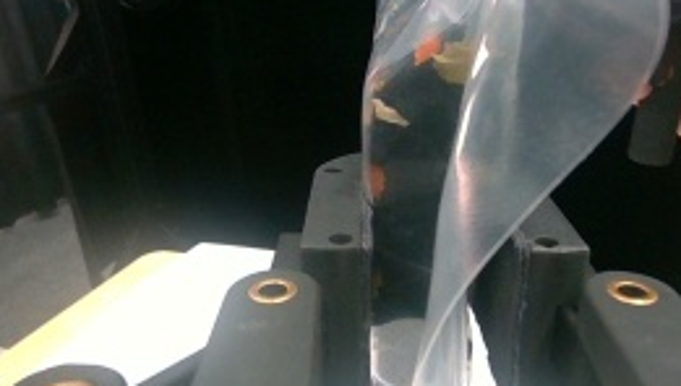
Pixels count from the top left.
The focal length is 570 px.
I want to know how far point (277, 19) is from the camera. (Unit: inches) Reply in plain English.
Point (277, 19) is at a depth of 50.5 in.
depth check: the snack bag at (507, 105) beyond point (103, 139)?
No.
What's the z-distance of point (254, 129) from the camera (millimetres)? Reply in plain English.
Point (254, 129) sits 1415 mm from the camera.
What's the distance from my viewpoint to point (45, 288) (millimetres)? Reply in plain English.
The range from the camera to point (45, 288) is 1970 mm.
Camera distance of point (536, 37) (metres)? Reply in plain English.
The z-distance from the camera to point (536, 37) is 0.076 m.
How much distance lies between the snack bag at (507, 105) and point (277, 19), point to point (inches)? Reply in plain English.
Between the snack bag at (507, 105) and point (277, 19), the distance is 50.0 in.
